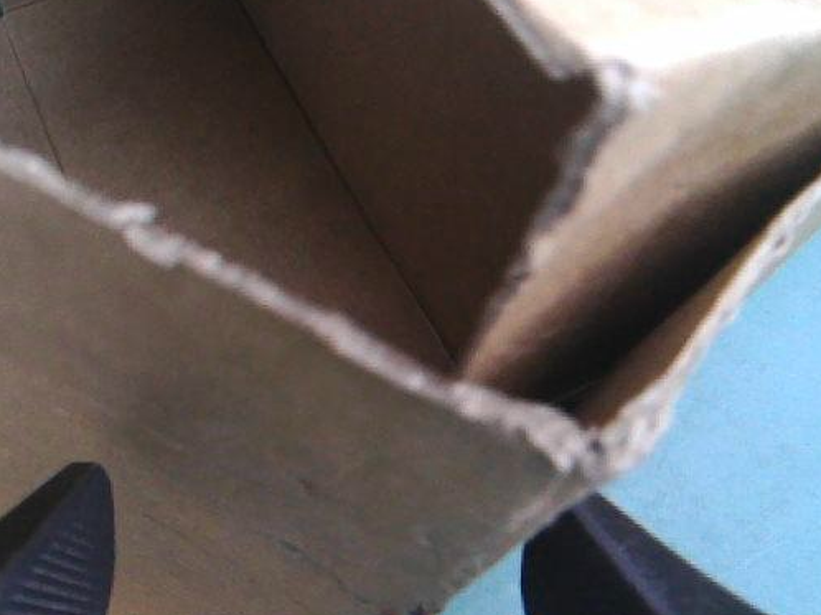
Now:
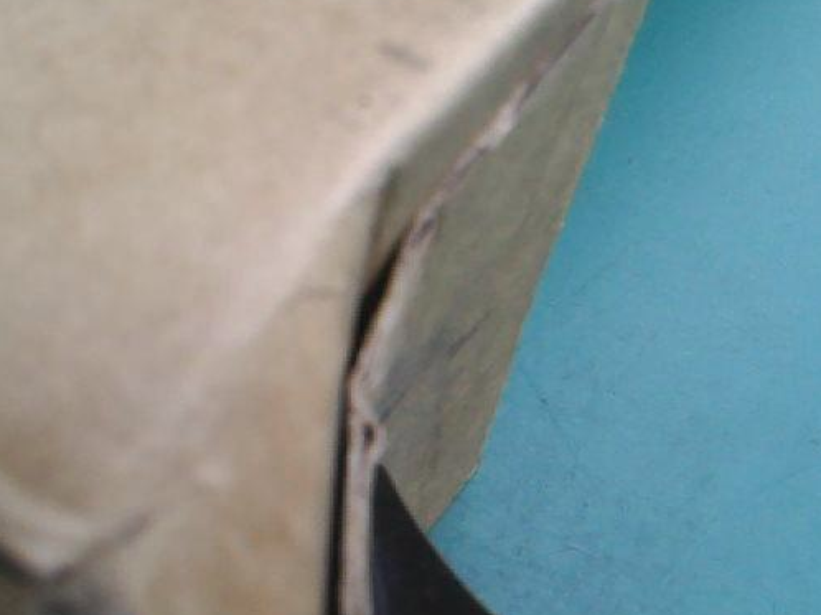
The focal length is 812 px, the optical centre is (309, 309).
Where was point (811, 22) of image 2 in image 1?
out of view
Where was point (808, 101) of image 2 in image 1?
out of view
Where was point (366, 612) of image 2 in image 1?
moved
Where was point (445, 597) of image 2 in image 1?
on the gripper
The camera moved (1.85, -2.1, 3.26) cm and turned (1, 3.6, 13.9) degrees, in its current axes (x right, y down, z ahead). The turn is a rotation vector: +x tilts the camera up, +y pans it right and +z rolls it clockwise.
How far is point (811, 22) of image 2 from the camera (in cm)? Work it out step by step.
In image 1: out of view, so can't triangulate
Estimated depth ≈ 30.9 cm
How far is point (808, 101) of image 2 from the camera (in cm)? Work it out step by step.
In image 1: out of view, so can't triangulate
Estimated depth ≈ 29.1 cm
